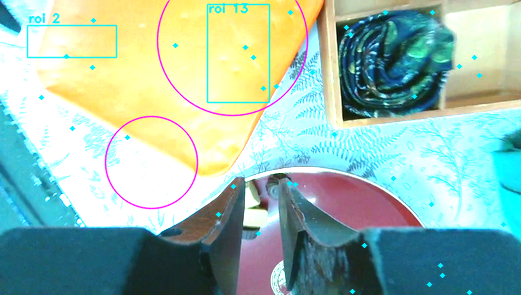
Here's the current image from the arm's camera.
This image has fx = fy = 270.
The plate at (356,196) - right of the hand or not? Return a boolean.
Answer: true
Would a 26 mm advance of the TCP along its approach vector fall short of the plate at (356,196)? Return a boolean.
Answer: true
